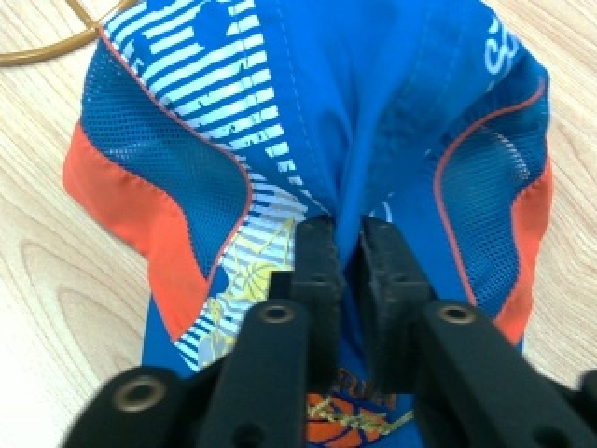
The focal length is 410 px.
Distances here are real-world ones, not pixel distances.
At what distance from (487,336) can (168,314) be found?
0.421ft

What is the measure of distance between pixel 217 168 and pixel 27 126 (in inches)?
5.21

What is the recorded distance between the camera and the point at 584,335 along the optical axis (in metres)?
0.176

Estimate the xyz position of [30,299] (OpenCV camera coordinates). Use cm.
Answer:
(-11.7, 3.3, 17.9)

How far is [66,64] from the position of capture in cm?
20.5

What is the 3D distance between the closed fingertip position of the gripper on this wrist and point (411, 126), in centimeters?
3.7

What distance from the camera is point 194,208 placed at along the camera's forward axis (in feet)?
0.463

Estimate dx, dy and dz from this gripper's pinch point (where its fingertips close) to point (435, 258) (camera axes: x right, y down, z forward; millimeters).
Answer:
(29, 4, 7)

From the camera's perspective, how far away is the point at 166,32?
4.27 inches

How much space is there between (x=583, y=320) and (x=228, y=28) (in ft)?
0.618

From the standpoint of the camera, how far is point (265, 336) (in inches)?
2.53

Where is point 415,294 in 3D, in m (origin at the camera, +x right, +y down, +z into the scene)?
(0.022, 0.013, 0.075)

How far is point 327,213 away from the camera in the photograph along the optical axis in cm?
10.8

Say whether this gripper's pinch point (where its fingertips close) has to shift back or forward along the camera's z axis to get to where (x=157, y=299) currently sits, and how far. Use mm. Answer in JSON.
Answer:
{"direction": "forward", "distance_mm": 54}

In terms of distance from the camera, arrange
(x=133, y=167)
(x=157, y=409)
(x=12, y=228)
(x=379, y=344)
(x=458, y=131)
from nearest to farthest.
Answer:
1. (x=157, y=409)
2. (x=379, y=344)
3. (x=458, y=131)
4. (x=133, y=167)
5. (x=12, y=228)

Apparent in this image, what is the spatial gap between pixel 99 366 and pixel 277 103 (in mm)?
141

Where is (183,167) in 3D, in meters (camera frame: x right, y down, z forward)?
(-0.038, -0.019, 0.136)

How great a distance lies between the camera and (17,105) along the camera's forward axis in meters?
0.200

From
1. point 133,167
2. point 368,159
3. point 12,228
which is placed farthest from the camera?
point 12,228

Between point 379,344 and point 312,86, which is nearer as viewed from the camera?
point 379,344

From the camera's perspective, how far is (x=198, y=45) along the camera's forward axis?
105mm

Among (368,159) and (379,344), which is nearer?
(379,344)

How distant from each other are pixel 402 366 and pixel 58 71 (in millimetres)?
215

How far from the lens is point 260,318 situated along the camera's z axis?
0.069 m

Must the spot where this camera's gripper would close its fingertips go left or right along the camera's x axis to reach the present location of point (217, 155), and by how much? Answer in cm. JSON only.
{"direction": "left", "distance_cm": 3.6}

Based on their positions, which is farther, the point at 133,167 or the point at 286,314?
the point at 133,167

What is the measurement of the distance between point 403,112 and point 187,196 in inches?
3.16
